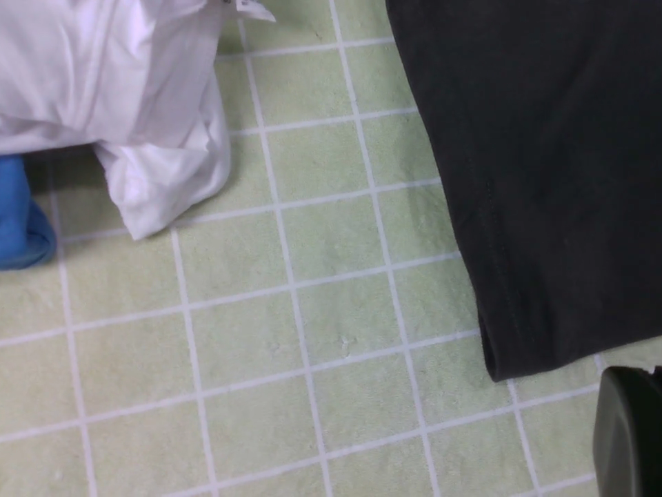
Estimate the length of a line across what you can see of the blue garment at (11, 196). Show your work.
Real size ≈ 4.5 cm
Opposite edges: (11, 155), (11, 269)
Size in the image = 269 − 155 = 114 px
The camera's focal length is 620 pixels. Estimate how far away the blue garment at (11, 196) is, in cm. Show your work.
Distance = focal length × real size ÷ size in the image = 620 × 4.5 ÷ 114 = 24.5 cm
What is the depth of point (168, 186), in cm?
26.8
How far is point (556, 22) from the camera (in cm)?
33.8
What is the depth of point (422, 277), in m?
0.306
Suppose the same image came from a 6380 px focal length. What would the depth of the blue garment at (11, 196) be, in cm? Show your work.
Distance = focal length × real size ÷ size in the image = 6380 × 4.5 ÷ 114 = 251.8 cm
